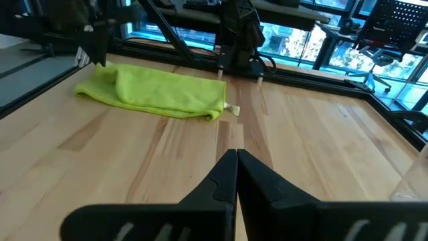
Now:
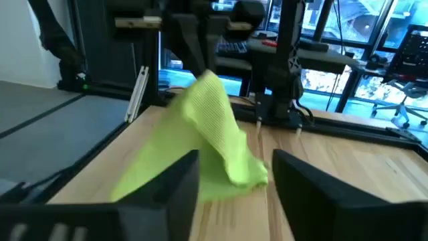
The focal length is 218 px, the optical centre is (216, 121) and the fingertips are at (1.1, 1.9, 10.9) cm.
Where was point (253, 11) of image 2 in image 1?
out of view
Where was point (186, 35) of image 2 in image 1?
out of view
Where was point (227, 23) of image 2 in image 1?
out of view
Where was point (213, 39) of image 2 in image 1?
out of view
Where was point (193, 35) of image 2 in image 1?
out of view
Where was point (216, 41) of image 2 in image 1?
out of view
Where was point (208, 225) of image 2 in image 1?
[153, 156]
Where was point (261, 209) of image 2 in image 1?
[209, 143]
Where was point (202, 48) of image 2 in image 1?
out of view
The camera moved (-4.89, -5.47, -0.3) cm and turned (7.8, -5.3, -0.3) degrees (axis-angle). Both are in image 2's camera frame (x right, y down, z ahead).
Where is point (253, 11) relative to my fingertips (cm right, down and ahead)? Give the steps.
In image 1: out of view, so can't triangulate
Estimated depth ≈ 25.2 cm
Right of the camera = (x - centre x) · depth / focal length = (253 - 216) · 25.2 / 218 = 4.3 cm
Down from the camera = (y - centre y) · depth / focal length = (11 - 121) · 25.2 / 218 = -12.7 cm
From the fingertips = (right, down, depth) - fingertips = (4.3, -12.7, 25.2) - (1.1, 1.9, 10.9) = (3.2, -14.6, 14.3) cm
Between the fingers? no
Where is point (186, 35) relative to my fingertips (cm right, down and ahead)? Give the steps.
In image 1: out of view, so can't triangulate
Estimated depth ≈ 22.6 cm
Right of the camera = (x - centre x) · depth / focal length = (186 - 216) · 22.6 / 218 = -3.1 cm
Down from the camera = (y - centre y) · depth / focal length = (35 - 121) · 22.6 / 218 = -8.9 cm
From the fingertips = (right, down, depth) - fingertips = (-3.1, -8.9, 22.6) - (1.1, 1.9, 10.9) = (-4.2, -10.8, 11.7) cm
Between the fingers? no
